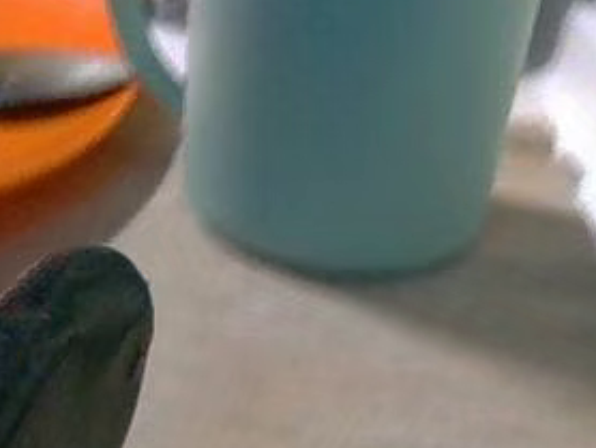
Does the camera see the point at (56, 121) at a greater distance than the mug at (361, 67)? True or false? True
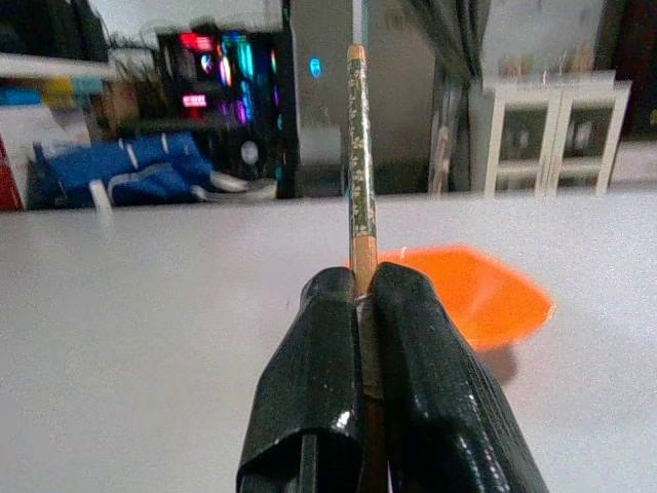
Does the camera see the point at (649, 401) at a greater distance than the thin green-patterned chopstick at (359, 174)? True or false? True
